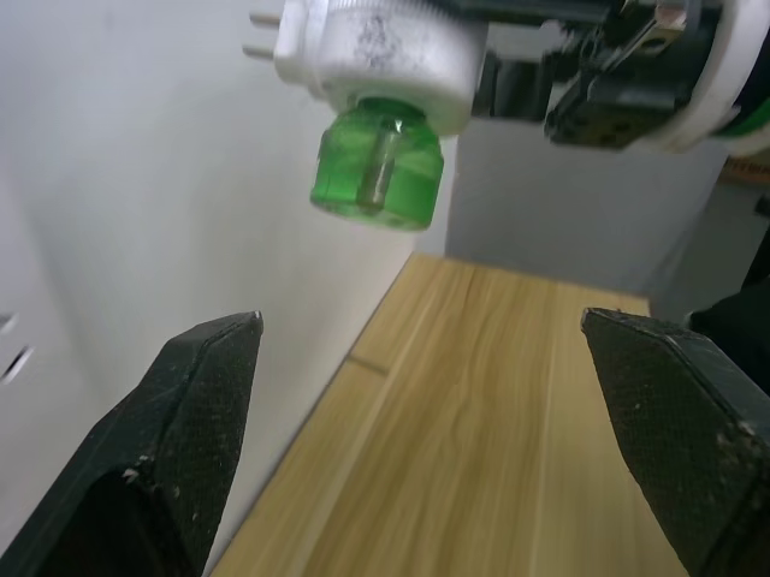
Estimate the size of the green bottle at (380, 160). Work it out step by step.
Real size ≈ 3.4 cm
Endpoints: (367, 223), (393, 101)
Size in the image = √((393 - 367)² + (223 - 101)²) = 125 px
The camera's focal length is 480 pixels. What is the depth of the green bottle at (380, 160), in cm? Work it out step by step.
Distance from the camera = focal length × real size / size in the image = 480 × 3.4 / 125 = 13.1 cm
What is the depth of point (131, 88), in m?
0.178
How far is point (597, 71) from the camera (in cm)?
13.8
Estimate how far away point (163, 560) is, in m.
0.063
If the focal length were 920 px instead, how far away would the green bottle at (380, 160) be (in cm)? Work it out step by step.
Distance from the camera = focal length × real size / size in the image = 920 × 3.4 / 125 = 25.0 cm
